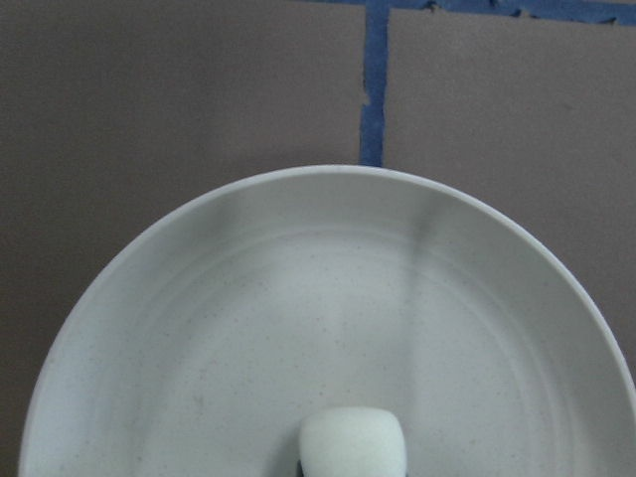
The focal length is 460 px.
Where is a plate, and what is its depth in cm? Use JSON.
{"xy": [301, 290], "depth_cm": 17.4}
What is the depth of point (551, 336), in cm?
16.5
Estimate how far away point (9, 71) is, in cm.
18.2
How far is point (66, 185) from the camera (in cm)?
17.8
